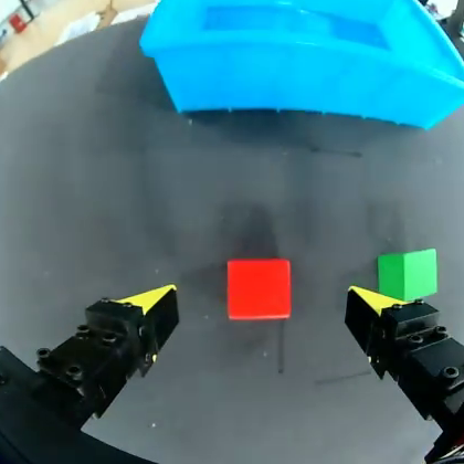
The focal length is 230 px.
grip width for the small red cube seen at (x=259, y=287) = 3.1 centimetres.
